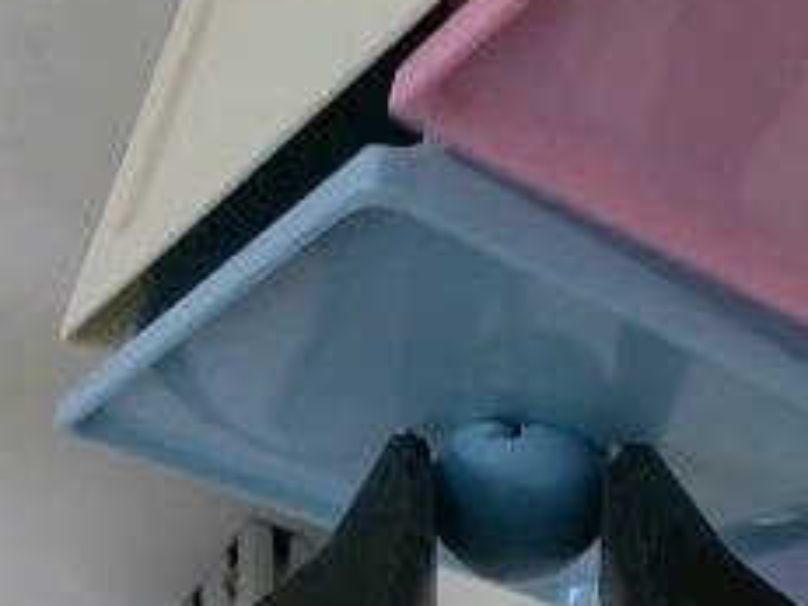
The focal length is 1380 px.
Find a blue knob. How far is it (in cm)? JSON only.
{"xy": [515, 485], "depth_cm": 13.8}
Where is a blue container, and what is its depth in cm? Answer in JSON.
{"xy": [414, 299], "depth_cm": 12.3}
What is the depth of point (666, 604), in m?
0.096
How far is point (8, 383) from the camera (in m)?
0.519
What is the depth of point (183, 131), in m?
0.160
